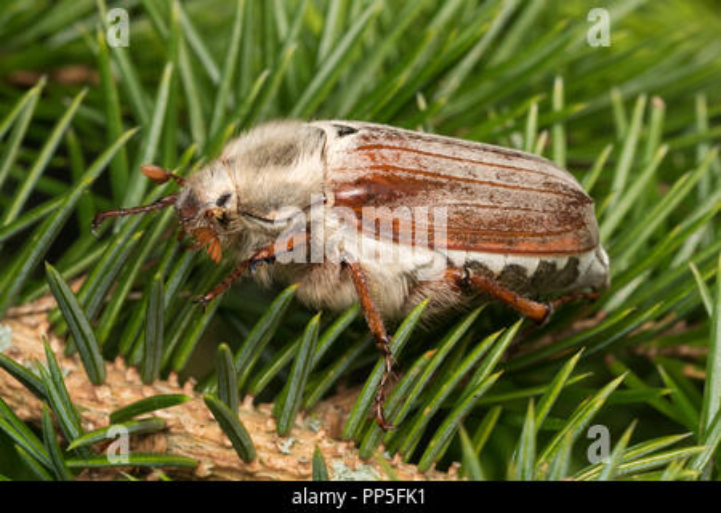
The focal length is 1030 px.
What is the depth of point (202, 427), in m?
0.052
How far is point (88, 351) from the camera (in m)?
0.052
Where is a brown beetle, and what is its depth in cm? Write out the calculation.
Position in the image: (393, 222)
Opposite edges: (100, 217), (600, 246)
Size in the image = √((600 - 100)² + (246 - 217)²) = 501 px
Physical size ≈ 3.1 cm
Depth = focal length × physical size / size in the image = 1030 × 3.1 / 501 = 6.4 cm
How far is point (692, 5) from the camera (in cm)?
8.4
